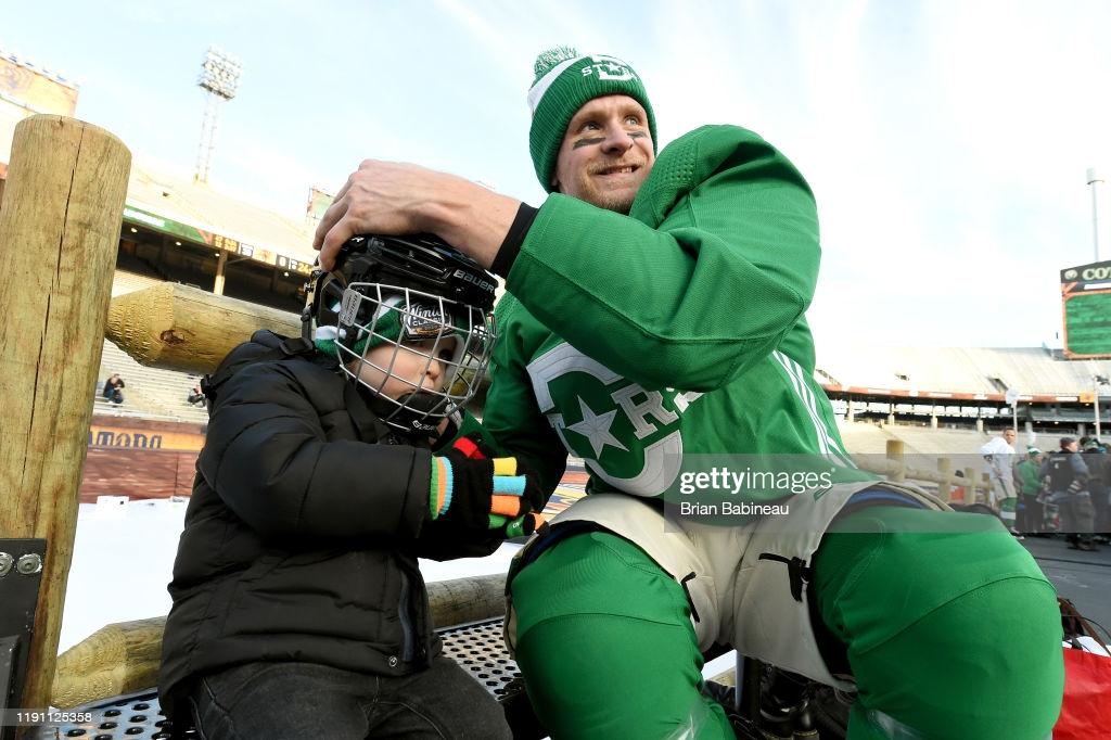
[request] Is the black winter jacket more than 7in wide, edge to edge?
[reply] Yes
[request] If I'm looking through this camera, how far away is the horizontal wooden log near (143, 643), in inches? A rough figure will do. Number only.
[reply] 47
